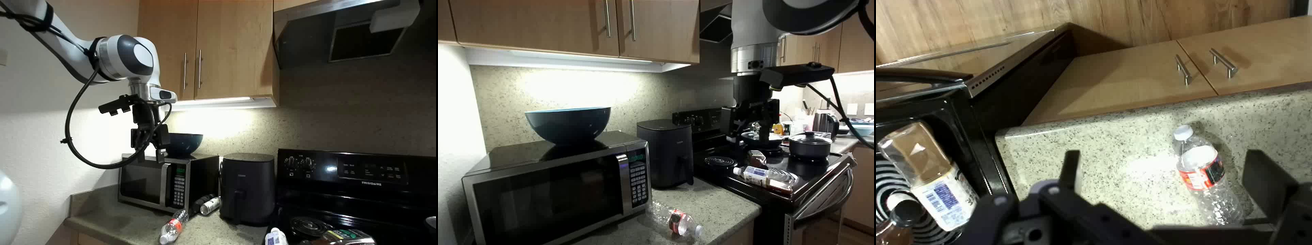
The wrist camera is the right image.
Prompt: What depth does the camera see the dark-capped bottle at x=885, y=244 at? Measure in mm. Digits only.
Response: 494

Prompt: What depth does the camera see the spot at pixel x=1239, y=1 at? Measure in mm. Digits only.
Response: 1153

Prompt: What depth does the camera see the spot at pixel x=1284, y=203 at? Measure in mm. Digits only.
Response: 122

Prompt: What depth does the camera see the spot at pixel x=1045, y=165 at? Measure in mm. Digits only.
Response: 542

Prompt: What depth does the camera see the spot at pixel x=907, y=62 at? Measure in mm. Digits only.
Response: 1353

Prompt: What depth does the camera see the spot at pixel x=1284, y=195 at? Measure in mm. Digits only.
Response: 122

